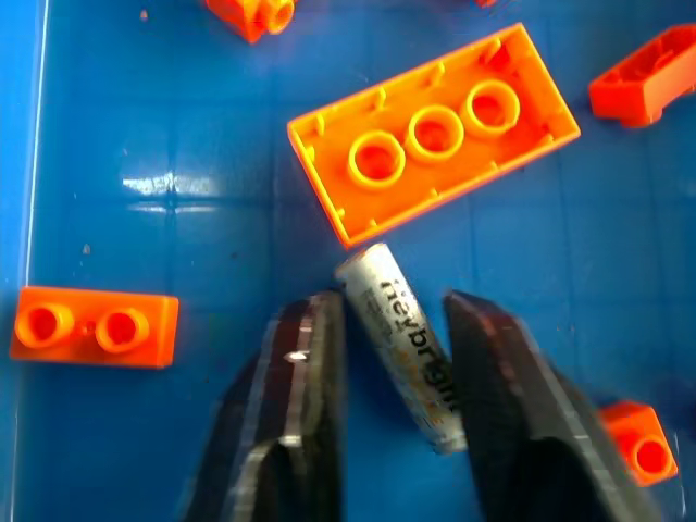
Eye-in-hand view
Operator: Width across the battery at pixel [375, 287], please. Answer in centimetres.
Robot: The battery at pixel [375, 287]: about 1.3 cm.
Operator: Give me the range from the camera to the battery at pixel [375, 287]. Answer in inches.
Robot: That's 3.7 in.
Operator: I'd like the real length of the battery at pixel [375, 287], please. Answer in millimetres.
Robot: It's 48 mm long.
